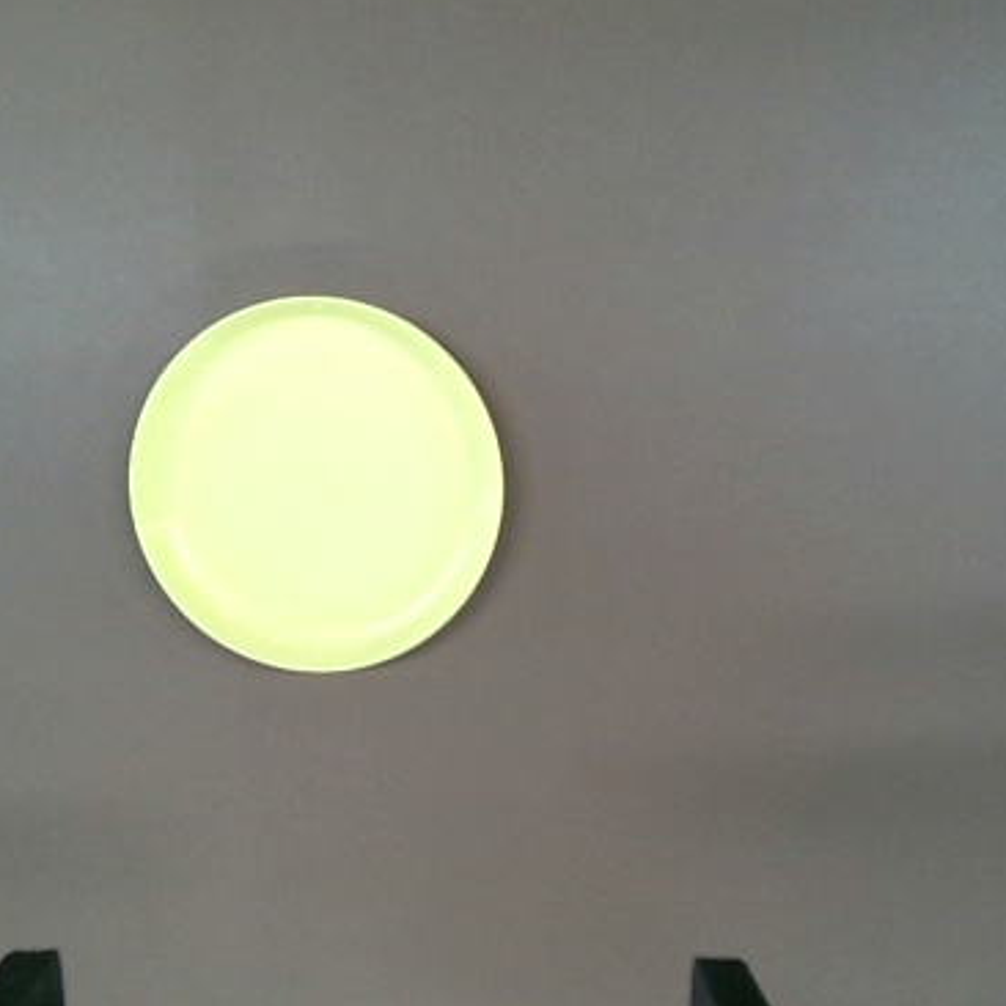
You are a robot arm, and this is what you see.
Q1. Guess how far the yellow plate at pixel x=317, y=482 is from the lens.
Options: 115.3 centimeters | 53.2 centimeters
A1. 53.2 centimeters

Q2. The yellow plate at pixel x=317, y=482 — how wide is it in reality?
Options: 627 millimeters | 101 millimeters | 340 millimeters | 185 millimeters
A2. 185 millimeters

